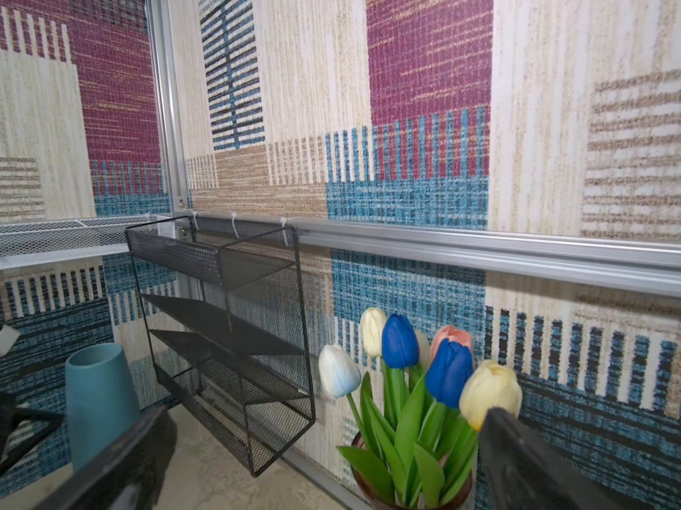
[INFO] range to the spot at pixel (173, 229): 63 centimetres
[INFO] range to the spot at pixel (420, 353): 29 centimetres
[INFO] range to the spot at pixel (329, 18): 39 centimetres
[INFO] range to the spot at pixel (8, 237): 49 centimetres
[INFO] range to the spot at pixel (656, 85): 24 centimetres
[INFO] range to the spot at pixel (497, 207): 33 centimetres
